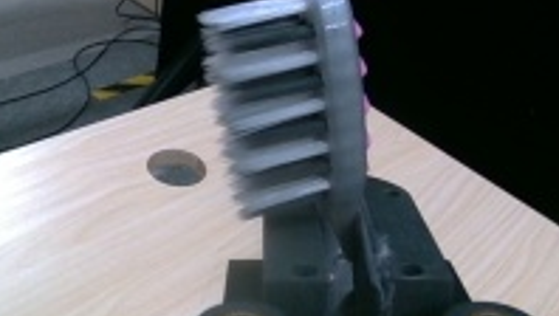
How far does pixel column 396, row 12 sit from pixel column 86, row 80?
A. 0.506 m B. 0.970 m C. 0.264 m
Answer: B.
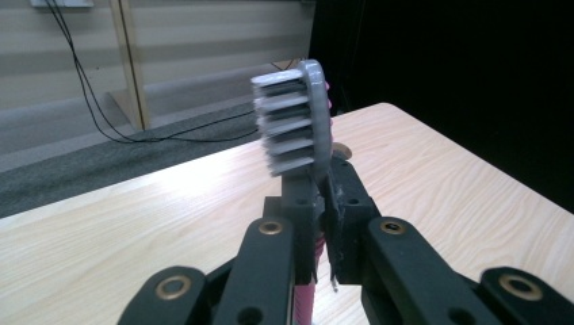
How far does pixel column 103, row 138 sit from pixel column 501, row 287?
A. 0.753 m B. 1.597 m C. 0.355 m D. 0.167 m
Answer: B.
